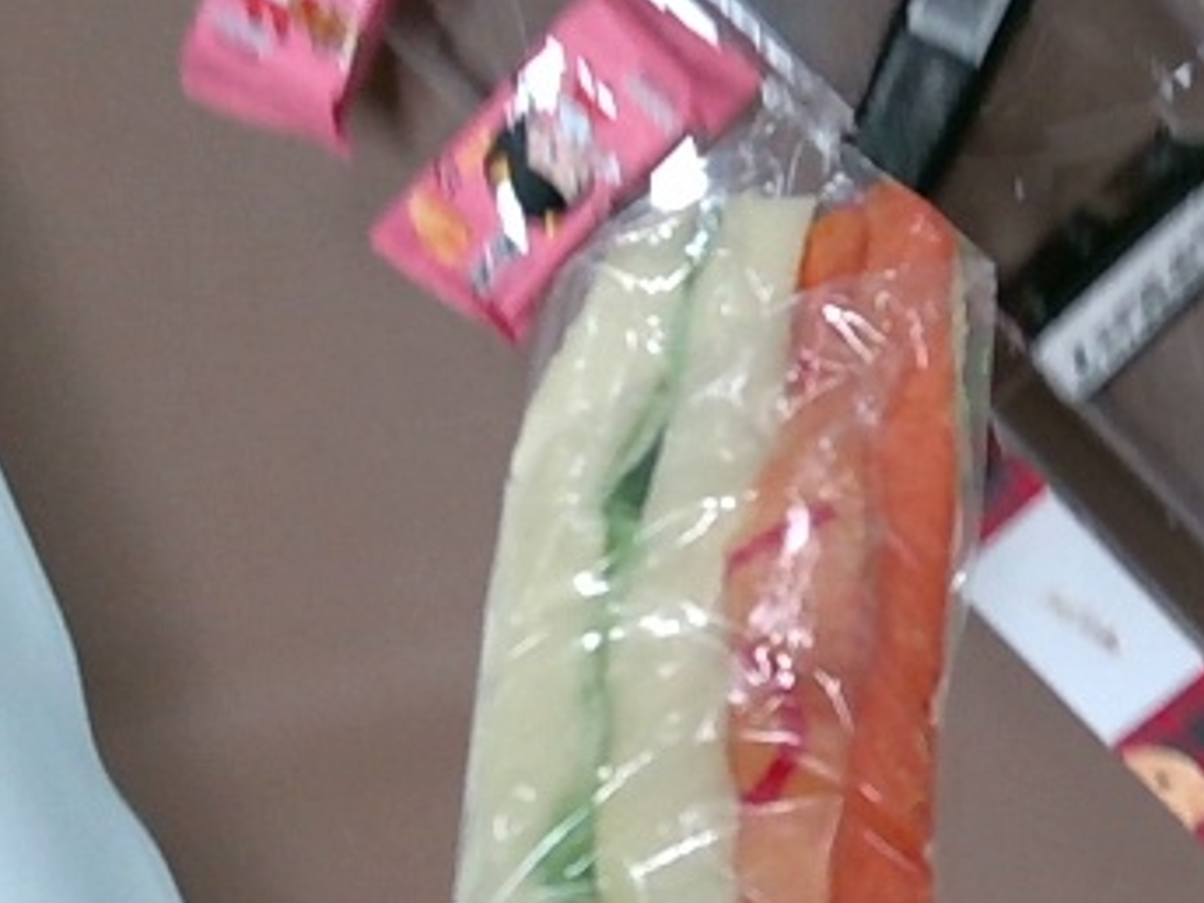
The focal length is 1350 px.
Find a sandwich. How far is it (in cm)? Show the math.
Location: (708, 757)
Edges: (475, 730), (933, 785)
Apparent size = √((933 − 475)² + (785 − 730)²) = 461 px
Actual size ≈ 4.0 cm
Depth = focal length × actual size / apparent size = 1350 × 4.0 / 461 = 11.7 cm
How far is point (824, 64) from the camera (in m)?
0.448
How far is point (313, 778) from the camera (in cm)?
56.8
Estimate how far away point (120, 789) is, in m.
0.578
